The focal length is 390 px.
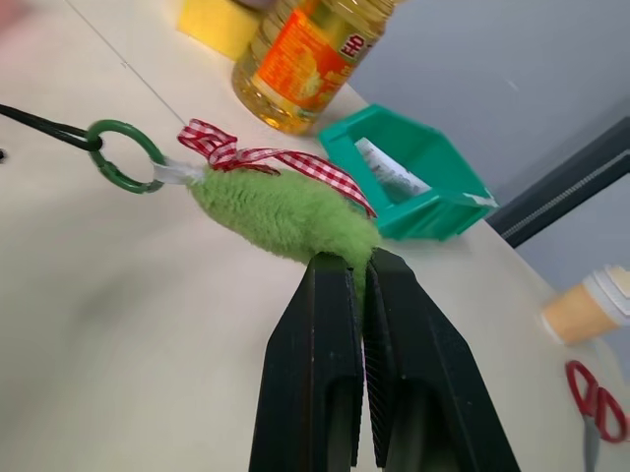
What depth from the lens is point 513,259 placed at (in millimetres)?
572

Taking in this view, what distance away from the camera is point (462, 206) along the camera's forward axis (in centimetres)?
39.5

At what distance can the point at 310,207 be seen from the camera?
0.10 m

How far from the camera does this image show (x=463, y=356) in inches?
2.53

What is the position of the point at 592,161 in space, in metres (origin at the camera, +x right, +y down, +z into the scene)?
(0.552, -0.146, 0.757)

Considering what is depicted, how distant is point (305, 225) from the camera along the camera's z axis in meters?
0.10

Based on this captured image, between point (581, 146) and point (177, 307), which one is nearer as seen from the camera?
point (177, 307)

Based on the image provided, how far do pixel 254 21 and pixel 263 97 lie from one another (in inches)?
3.92

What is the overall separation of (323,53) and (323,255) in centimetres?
31.0

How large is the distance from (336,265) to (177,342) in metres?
0.13

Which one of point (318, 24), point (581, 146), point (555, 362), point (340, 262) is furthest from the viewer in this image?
point (581, 146)

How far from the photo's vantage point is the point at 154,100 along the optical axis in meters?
0.30

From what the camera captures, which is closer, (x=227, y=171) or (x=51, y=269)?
(x=227, y=171)

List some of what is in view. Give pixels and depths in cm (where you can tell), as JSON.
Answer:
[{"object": "green ring", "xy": [127, 154]}, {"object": "fuzzy green disc", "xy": [281, 211], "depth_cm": 9.9}]

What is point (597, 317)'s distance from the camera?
46.6 centimetres

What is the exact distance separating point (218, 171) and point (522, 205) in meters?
0.86

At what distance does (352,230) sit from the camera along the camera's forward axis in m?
0.09

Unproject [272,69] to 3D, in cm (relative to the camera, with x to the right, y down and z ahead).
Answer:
(-3.5, -15.3, 35.7)
